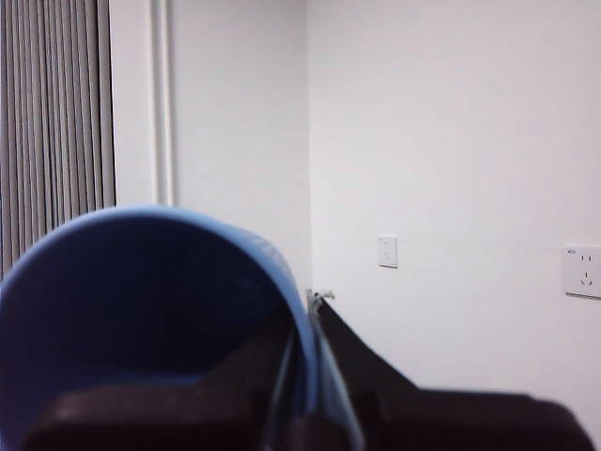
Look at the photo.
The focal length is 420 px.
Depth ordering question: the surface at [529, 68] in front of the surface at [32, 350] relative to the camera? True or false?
false
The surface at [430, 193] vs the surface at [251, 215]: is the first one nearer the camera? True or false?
true
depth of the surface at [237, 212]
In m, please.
approximately 1.467 m
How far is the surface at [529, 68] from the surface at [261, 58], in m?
approximately 0.885 m
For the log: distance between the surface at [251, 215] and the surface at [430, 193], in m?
approximately 0.654 m
